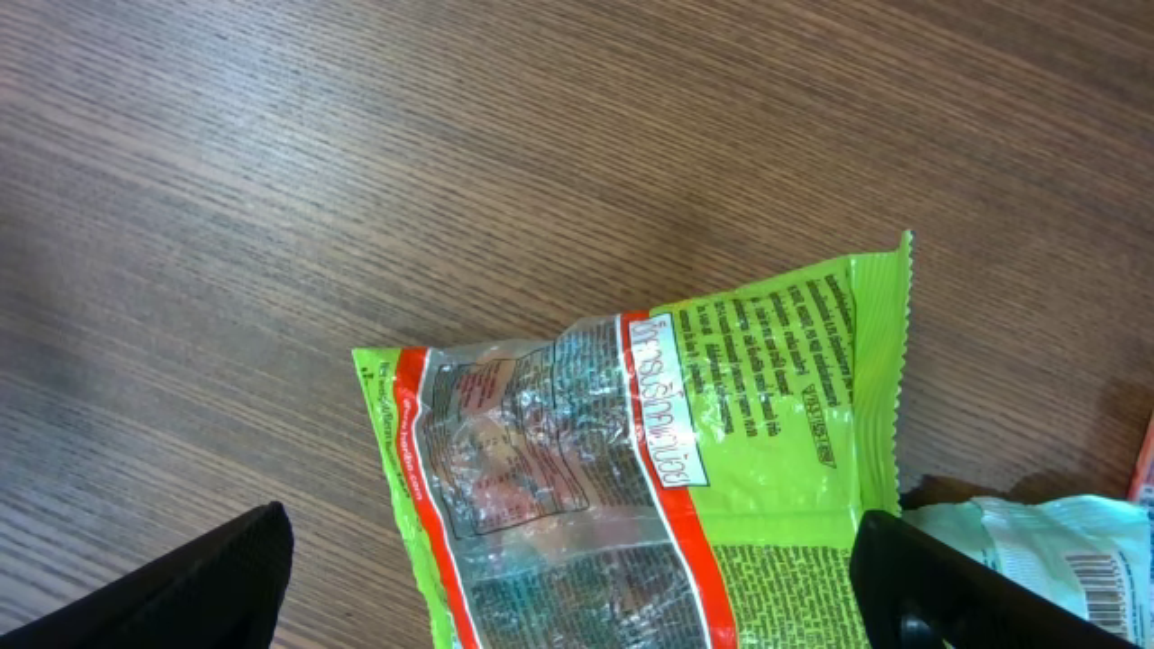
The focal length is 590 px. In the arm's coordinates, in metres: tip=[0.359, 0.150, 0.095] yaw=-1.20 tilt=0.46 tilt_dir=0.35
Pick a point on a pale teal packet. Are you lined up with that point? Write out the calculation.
Pale teal packet: at (1064, 559)
Going straight down, the gripper lands at: (569, 460)
Error right in the picture ≈ 0.149 m
Error up in the picture ≈ -0.032 m
Picture right, in the arm's axes = (cos(yaw), sin(yaw)) = (cos(-1.20), sin(-1.20)) = (0.362, -0.932)
Picture up, in the arm's axes = (-sin(yaw), cos(yaw)) = (0.932, 0.362)
Move = error right · picture right + error up · picture up = 0.149 · (0.362, -0.932) + (-0.032) · (0.932, 0.362) = (0.024, -0.150) m
Goal = tip + move = (0.359, 0.150) + (0.024, -0.150) = (0.383, 0.000) m
Length of the move = √(0.024² + (-0.150)²) = 0.152 m
Lined up (within 0.02 m)? 0.152 ≥ 0.02, so no
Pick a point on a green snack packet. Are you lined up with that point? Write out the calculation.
Green snack packet: at (668, 471)
Going straight down, the gripper lands at: (569, 460)
Error right in the picture ≈ 0.026 m
Error up in the picture ≈ 0.000 m
Picture right, in the arm's axes = (cos(yaw), sin(yaw)) = (cos(-1.20), sin(-1.20)) = (0.362, -0.932)
Picture up, in the arm's axes = (-sin(yaw), cos(yaw)) = (0.932, 0.362)
Move = error right · picture right + error up · picture up = 0.026 · (0.362, -0.932) + 0.000 · (0.932, 0.362) = (0.009, -0.024) m
Goal = tip + move = (0.359, 0.150) + (0.009, -0.024) = (0.368, 0.126) m
Length of the move = √(0.009² + (-0.024)²) = 0.026 m
Lined up (within 0.02 m)? 0.026 ≥ 0.02, so no
